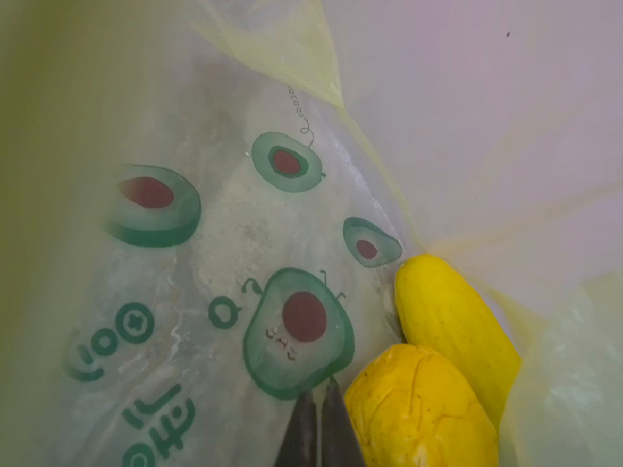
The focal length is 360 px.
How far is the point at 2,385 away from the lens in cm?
12.6

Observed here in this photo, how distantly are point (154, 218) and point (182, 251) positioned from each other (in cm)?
2.0

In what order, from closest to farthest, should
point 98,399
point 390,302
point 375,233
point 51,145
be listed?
1. point 98,399
2. point 51,145
3. point 390,302
4. point 375,233

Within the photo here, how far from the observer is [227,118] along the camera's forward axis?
0.758 ft

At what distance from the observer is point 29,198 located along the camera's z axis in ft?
0.496

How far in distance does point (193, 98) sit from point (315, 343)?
0.518 ft

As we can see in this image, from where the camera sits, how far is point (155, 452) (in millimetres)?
143

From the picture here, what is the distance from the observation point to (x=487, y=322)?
0.207 metres

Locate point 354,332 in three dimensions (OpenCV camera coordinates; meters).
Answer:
(0.026, 0.054, 0.218)

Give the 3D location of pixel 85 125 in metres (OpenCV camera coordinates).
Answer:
(-0.113, -0.051, 0.177)

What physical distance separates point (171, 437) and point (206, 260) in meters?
0.072

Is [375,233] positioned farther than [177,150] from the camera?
Yes

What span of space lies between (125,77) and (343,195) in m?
0.155

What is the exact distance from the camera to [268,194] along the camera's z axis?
22.4 cm

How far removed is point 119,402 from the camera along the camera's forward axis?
0.466ft

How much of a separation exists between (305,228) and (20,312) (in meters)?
0.143

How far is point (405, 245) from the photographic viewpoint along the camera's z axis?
278 mm

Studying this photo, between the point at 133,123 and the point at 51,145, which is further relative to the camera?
the point at 133,123

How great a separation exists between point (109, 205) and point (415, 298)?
0.553ft

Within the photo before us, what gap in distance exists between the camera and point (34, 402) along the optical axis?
129 mm

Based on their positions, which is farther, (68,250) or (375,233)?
(375,233)

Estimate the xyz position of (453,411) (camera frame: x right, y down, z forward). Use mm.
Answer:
(61, 70, 158)

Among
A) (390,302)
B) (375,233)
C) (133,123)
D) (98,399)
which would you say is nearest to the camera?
(98,399)
